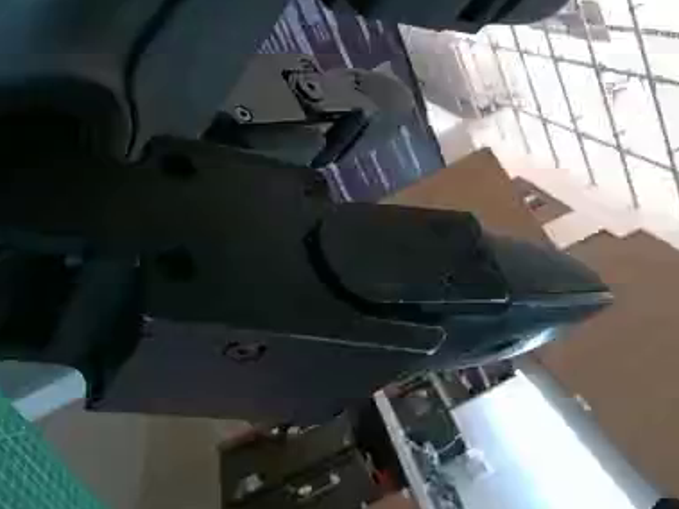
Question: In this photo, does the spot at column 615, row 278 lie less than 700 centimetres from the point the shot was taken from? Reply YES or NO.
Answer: YES

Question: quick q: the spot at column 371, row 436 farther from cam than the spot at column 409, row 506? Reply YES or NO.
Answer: YES

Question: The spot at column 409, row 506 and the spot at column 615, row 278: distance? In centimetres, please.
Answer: approx. 146 centimetres

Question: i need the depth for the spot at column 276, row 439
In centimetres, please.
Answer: approx. 322 centimetres

